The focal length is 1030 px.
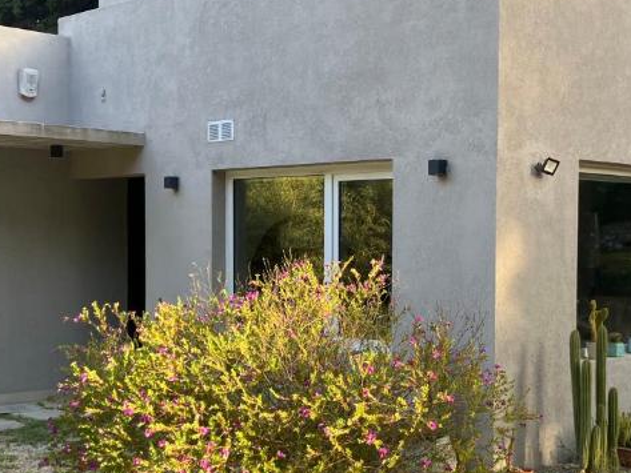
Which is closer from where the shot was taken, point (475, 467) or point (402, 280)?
point (475, 467)

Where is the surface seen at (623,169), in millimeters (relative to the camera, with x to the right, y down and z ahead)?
(2714, -584, 8949)

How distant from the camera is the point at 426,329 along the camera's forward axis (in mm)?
7870

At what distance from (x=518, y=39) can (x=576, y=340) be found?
2.35 metres

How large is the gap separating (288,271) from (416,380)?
114 inches

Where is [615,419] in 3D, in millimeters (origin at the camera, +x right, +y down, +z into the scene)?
(2395, 1458, 7999)

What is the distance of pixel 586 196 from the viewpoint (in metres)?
8.63

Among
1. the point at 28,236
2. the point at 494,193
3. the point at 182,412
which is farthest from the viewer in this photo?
the point at 28,236

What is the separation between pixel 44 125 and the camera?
10.2m

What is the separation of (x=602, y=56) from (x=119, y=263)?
6.72m

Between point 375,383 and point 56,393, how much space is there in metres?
7.28

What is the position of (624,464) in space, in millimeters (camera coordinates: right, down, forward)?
(2521, 1857, 8140)

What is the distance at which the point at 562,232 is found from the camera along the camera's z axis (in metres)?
8.18

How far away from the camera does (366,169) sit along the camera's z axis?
8.85 m

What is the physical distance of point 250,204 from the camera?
10.0 m

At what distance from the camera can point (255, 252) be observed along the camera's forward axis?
991 cm

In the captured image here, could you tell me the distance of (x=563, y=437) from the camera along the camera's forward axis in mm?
8210

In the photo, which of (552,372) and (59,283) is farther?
(59,283)

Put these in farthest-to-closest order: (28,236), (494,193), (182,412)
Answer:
(28,236) → (494,193) → (182,412)

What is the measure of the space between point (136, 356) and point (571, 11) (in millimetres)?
4840

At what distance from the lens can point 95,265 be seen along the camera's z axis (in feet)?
41.4

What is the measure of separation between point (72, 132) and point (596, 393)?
5.80 metres

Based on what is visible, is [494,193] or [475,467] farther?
[494,193]
